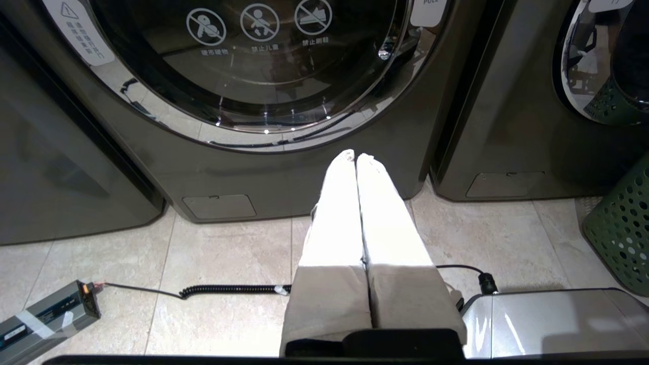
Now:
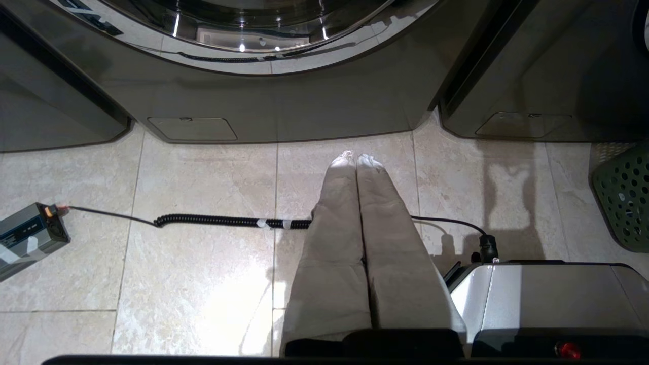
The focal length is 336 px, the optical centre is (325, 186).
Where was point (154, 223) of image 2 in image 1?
[179, 295]
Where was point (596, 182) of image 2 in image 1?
[587, 232]
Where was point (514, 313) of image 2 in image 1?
[519, 341]
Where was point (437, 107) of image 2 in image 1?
[429, 177]
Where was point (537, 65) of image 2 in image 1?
[498, 130]
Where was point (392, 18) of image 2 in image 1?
[377, 105]
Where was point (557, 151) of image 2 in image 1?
[544, 207]
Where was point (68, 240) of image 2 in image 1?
[98, 316]
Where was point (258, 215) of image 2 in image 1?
[275, 282]
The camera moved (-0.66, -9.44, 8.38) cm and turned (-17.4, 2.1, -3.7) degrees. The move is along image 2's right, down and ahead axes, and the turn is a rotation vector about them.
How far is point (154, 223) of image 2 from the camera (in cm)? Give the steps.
In image 1: (179, 295)
Lens distortion: small
Without the rotation = (179, 295) rotated by (17.4, -2.1, 3.7) degrees = (168, 181)
Shift in y = 181 - 223 = -42 px
Pixels from centre = 181 - 186 = -5 px
Depth = (focal length * move down - pixels from centre * move ahead) / shift = (336 * (-9.44) - (-5) * 8.38) / (-42) = (-3171.84 - (-41.9)) / (-42) = -3129.94 / (-42) = 74.5 cm
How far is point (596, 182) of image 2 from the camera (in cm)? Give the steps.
In image 1: (587, 232)
Lens distortion: small
Without the rotation = (587, 232) rotated by (17.4, -2.1, 3.7) degrees = (567, 145)
Shift in y = 145 - 182 = -37 px
Pixels from centre = 145 - 186 = -41 px
Depth = (focal length * move down - pixels from centre * move ahead) / shift = (336 * (-9.44) - (-41) * 8.38) / (-37) = (-3171.84 - (-343.58)) / (-37) = -2828.26 / (-37) = 76.4 cm
